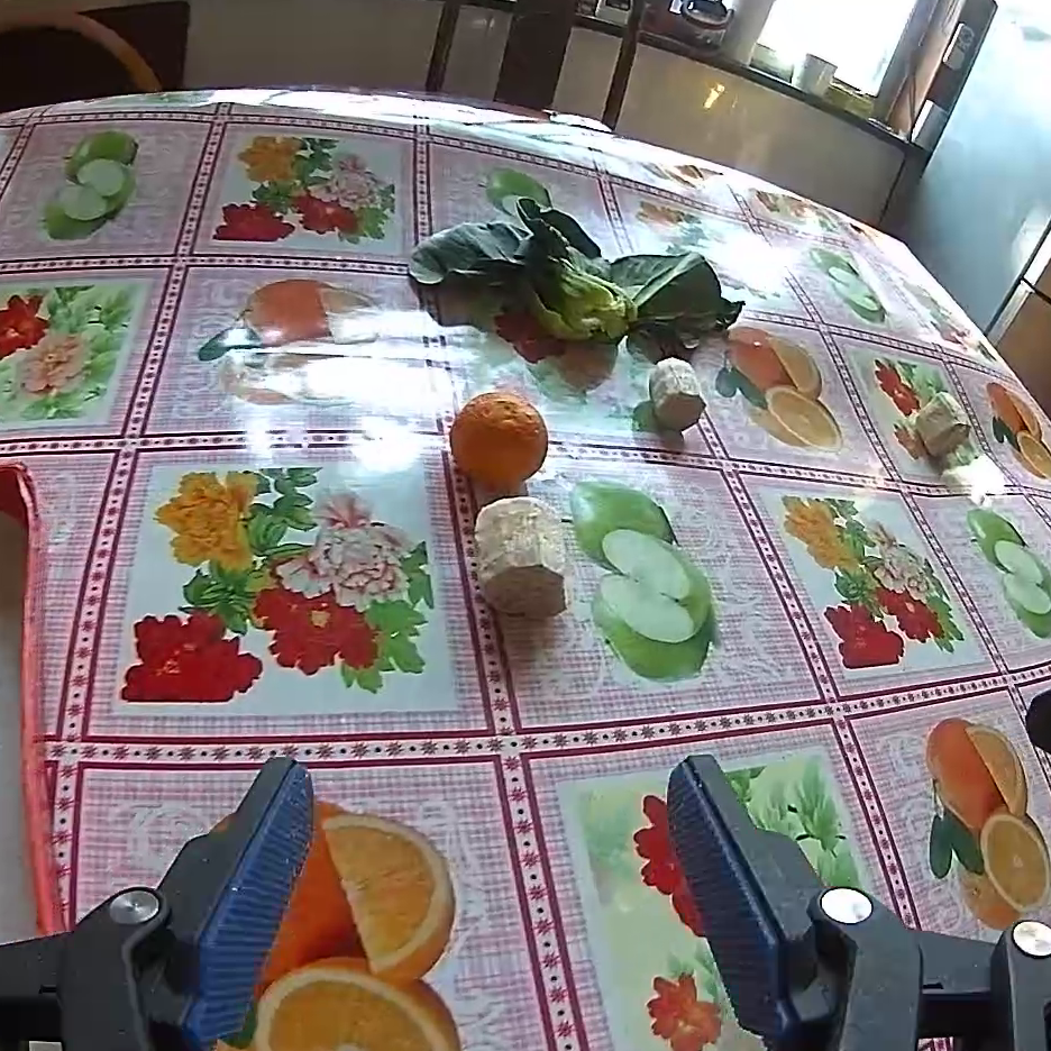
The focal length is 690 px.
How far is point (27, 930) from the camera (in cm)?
12.6
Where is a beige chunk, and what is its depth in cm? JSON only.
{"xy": [521, 561], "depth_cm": 20.2}
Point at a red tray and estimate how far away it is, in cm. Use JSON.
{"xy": [33, 639], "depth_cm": 14.5}
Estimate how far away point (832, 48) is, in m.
1.153
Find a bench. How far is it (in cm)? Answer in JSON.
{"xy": [528, 32], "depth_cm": 101.3}
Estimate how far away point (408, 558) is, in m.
0.223
